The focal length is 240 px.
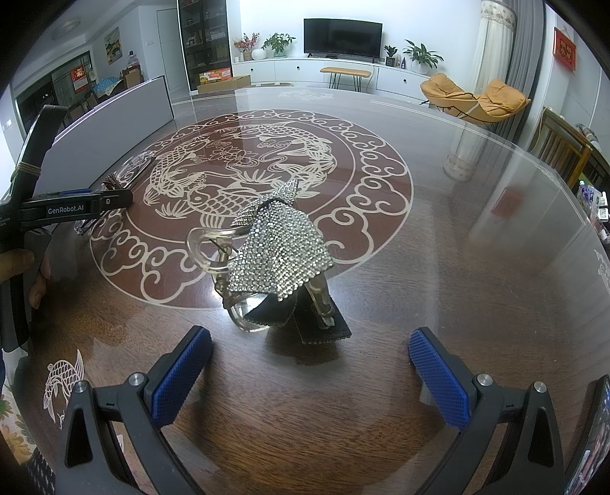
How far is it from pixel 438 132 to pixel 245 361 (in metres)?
0.399

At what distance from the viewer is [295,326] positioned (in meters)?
0.120

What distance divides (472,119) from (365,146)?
5.946 ft

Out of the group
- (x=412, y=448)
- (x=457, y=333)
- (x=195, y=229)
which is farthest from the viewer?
(x=195, y=229)

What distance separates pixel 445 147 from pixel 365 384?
0.313 meters

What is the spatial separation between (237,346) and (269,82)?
3.121 metres

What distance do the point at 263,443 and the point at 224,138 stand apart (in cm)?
31.7

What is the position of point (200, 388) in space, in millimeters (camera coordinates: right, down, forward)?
(-55, 64, 98)

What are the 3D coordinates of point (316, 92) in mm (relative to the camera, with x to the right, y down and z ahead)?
(17, -354, 399)

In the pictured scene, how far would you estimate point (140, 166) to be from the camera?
9.48 inches

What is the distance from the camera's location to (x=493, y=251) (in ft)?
0.489

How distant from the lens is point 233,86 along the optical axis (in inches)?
82.66

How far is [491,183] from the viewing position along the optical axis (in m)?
0.212

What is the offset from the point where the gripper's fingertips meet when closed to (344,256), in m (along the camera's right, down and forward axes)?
(0.021, -0.040, 0.019)

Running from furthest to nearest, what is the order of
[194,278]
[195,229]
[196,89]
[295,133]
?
[196,89] → [295,133] → [195,229] → [194,278]

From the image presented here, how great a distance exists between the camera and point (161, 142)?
281 millimetres

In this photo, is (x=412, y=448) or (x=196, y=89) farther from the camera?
(x=196, y=89)

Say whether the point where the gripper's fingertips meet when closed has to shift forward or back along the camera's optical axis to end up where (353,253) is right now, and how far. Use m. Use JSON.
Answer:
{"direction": "forward", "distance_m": 0.021}

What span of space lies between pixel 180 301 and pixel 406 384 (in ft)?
0.449

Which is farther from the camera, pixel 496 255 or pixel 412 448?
pixel 496 255

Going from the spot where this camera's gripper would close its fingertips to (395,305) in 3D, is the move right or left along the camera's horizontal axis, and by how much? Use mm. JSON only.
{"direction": "right", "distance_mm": 48}

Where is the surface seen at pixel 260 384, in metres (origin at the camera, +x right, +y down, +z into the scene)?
(-0.023, 0.059, 0.102)

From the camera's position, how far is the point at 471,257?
0.478ft

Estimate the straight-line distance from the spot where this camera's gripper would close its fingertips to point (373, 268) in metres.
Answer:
0.052

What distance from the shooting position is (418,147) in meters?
0.250

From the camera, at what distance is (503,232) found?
0.163 meters

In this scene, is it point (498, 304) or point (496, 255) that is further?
point (496, 255)
